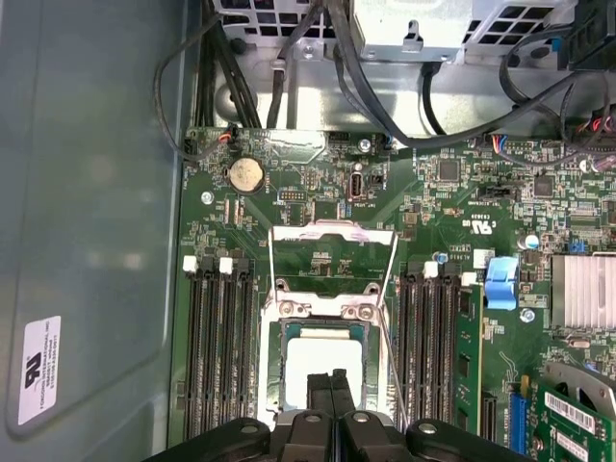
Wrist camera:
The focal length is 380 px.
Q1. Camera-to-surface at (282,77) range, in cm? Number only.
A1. 25.0

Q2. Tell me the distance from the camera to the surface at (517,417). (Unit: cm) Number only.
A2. 21.7

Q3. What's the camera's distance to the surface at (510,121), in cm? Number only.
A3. 22.1

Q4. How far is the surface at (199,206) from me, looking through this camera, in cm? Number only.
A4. 23.2

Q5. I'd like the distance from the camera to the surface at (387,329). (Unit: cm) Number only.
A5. 22.2

